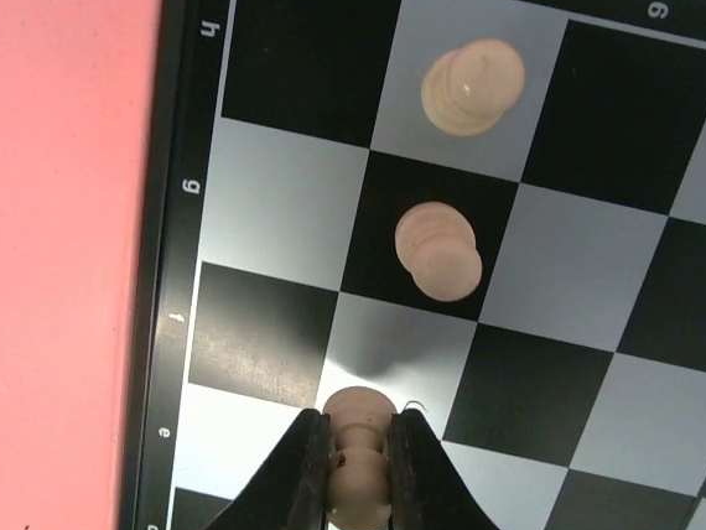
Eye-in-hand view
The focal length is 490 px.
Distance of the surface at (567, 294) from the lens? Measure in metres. 0.105 metres
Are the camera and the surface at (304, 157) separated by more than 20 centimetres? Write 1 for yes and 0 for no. 0
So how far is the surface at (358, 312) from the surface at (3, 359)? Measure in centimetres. 10.5 centimetres
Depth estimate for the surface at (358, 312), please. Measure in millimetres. 109 millimetres
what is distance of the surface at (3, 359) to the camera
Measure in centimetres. 13.6 centimetres
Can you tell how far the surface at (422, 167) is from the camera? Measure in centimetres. 10.0 centimetres
